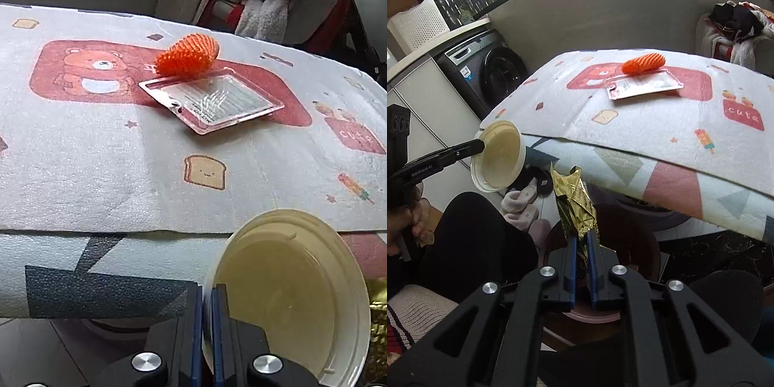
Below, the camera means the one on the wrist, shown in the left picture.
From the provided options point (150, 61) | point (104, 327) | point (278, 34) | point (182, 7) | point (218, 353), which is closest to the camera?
point (218, 353)

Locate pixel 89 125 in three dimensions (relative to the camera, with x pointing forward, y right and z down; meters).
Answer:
(0.343, -0.104, -0.067)

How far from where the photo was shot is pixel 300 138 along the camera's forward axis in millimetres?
438

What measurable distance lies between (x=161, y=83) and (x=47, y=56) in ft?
0.54

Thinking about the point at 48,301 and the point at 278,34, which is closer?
the point at 48,301

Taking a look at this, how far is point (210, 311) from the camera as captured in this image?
109 mm

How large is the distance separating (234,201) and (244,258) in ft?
0.58

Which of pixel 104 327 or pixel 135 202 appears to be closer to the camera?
pixel 135 202

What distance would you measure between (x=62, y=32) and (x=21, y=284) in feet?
1.40

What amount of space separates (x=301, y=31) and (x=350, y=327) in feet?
4.18

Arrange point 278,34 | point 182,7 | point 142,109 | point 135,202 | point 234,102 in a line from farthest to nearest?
1. point 182,7
2. point 278,34
3. point 234,102
4. point 142,109
5. point 135,202

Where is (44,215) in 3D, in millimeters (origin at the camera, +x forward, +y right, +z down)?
(253, -112, 16)

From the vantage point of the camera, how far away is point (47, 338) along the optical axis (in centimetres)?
64.1

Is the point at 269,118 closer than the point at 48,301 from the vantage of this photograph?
No

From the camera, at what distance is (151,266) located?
0.25m

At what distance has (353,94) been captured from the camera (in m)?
0.64

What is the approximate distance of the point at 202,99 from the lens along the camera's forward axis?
414mm

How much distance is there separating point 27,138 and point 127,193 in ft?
0.37

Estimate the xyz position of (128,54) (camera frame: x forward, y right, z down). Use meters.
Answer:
(0.486, -0.095, -0.202)

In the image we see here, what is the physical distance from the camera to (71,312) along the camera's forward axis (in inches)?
8.64

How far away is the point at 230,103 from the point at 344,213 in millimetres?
187

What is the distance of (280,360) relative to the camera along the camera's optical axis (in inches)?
3.09

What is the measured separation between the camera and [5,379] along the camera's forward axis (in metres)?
0.55
